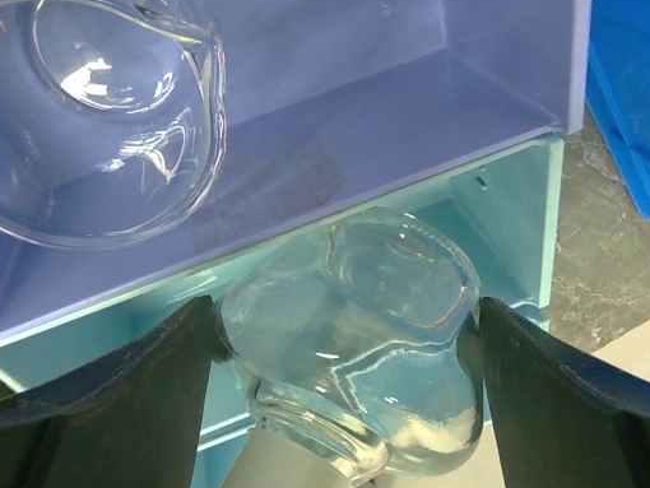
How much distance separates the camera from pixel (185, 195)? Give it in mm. 151mm
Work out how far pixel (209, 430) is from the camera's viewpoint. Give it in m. 0.181m
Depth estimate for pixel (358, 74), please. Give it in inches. 7.2in
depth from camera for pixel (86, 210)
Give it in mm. 164mm
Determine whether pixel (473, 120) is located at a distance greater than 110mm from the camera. yes
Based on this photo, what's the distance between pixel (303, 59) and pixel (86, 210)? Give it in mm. 89mm
